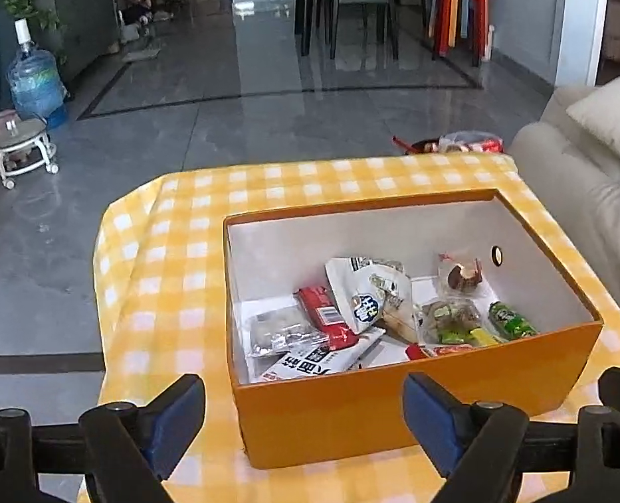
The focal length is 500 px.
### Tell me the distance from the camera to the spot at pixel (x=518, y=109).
Roughly 2154 mm

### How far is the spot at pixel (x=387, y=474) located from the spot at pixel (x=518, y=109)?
Roughly 2191 mm

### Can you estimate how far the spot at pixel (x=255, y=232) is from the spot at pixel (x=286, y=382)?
Roughly 206 mm

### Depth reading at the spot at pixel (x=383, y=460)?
Roughly 378 mm

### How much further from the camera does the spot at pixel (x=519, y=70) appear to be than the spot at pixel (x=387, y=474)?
Roughly 2145 mm

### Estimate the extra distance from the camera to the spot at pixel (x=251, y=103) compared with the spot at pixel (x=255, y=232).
Roughly 1723 mm

